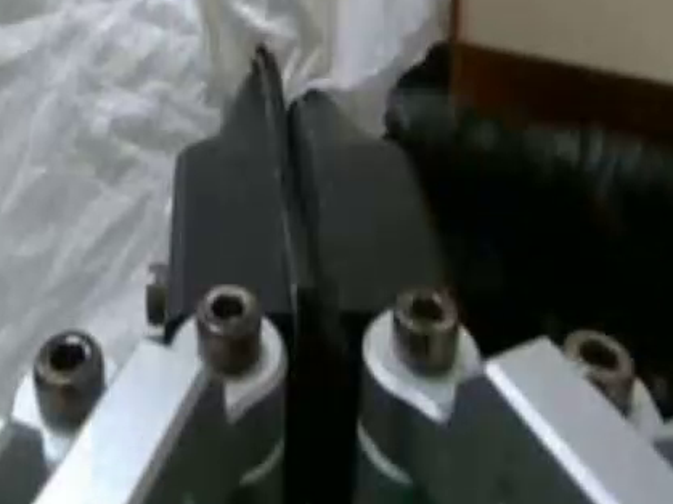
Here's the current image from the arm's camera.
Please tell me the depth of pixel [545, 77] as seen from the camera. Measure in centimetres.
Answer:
Somewhere near 105.5 cm.
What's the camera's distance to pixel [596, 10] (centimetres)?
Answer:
About 89.4 cm from the camera.
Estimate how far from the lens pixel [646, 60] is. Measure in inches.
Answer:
That's 33.8 in.
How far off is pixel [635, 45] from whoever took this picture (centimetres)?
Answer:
It's roughly 86.7 cm from the lens.
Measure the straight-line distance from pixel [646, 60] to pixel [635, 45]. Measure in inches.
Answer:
Straight line: 0.7 in.
